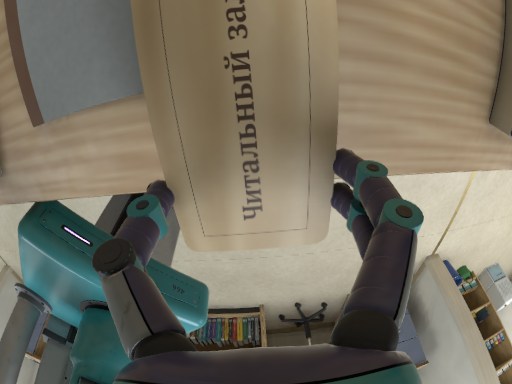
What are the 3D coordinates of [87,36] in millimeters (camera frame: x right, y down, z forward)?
(-110, -101, 109)

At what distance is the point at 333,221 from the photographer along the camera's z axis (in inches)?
55.62

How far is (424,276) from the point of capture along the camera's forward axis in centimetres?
177.1

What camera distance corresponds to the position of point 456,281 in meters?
1.739

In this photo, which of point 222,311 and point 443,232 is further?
point 222,311

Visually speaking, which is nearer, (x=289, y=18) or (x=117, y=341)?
(x=289, y=18)

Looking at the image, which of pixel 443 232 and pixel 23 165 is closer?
pixel 23 165

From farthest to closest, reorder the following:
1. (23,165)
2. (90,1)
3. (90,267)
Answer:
1. (90,267)
2. (23,165)
3. (90,1)

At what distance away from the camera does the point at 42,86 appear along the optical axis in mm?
122

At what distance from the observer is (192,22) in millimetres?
74

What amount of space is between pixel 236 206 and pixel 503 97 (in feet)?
0.833

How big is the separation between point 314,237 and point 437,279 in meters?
2.182

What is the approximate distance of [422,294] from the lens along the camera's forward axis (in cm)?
177.0

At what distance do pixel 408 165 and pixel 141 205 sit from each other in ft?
0.674

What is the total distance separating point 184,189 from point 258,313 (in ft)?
6.775

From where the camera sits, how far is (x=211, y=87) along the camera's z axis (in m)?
0.089

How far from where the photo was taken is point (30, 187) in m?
0.181

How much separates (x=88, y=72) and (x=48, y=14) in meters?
0.061

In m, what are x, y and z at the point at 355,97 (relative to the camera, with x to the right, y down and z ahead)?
(0.069, -0.066, 0.152)

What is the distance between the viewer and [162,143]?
0.329 ft

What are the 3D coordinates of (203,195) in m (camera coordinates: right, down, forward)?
(-0.025, 0.002, 0.115)

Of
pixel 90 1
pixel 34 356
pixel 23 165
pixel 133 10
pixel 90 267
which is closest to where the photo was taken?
pixel 133 10

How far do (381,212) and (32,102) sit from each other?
24.0 centimetres
